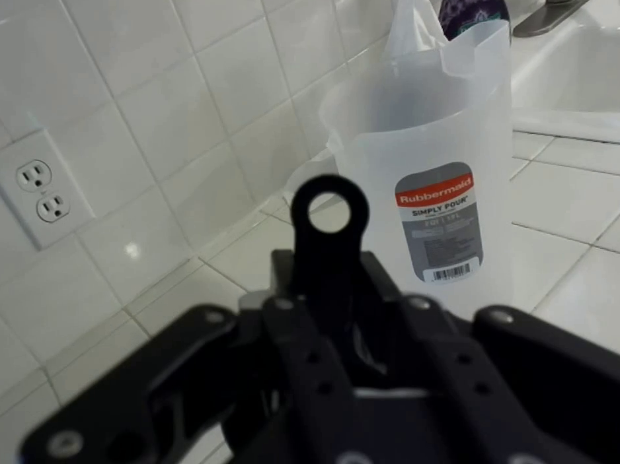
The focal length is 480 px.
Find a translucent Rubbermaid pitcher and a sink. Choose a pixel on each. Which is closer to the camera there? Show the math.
Translucent Rubbermaid pitcher: pixel (428, 160), depth ≈ 30.4 cm
Sink: pixel (587, 75), depth ≈ 87.6 cm
Depths: 30.4 < 87.6
Closer: translucent Rubbermaid pitcher
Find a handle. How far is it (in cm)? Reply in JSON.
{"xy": [329, 249], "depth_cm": 15.6}
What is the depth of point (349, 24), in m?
0.688
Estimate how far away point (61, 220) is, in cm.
52.8
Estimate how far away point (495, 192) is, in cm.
33.4
